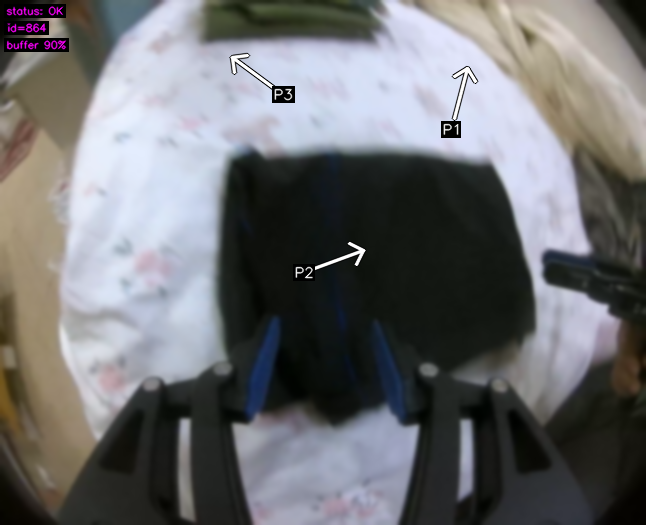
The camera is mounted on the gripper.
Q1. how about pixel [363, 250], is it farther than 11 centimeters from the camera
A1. Yes.

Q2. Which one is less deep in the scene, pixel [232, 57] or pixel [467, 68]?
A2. Pixel [232, 57].

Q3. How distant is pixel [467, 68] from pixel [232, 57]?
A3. 45.3 centimeters.

